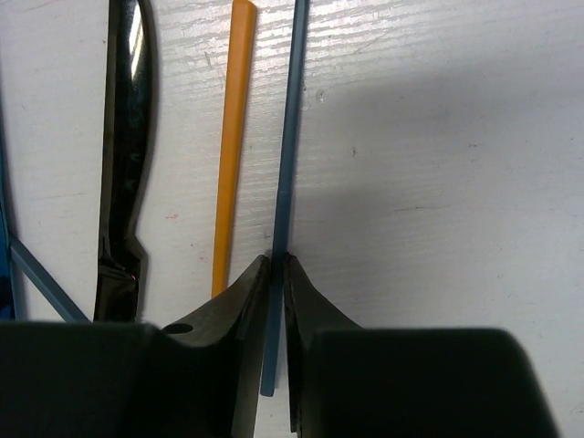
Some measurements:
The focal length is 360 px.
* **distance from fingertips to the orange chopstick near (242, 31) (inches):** 3
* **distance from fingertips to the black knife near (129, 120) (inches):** 3
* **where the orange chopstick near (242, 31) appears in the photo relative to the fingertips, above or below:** above
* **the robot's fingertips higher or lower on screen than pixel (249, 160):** lower
